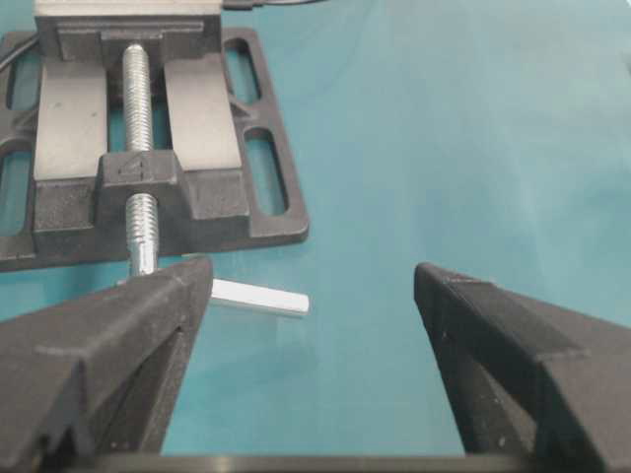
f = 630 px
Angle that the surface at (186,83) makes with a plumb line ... 88°
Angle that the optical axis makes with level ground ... 51°
